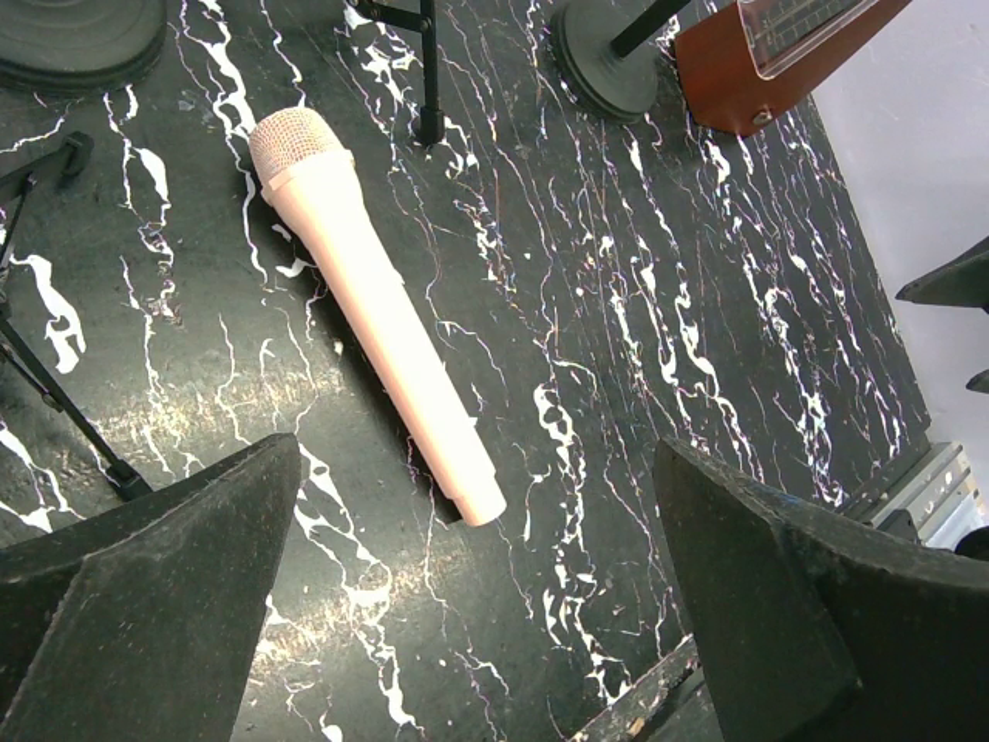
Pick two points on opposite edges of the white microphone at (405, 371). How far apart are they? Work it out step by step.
Real size: about 23.1 cm
Endpoints: (276, 113), (481, 523)
Size in the image = sqrt((481 - 276)^2 + (523 - 113)^2) = 458 px
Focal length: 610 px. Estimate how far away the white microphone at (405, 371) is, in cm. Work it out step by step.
Distance = focal length * real size / size in the image = 610 * 23.1 / 458 = 30.8 cm
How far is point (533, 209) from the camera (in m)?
0.428
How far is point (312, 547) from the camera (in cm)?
29.5
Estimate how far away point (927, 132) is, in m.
0.679
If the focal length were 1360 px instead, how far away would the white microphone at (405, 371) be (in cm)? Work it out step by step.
Distance = focal length * real size / size in the image = 1360 * 23.1 / 458 = 68.6 cm
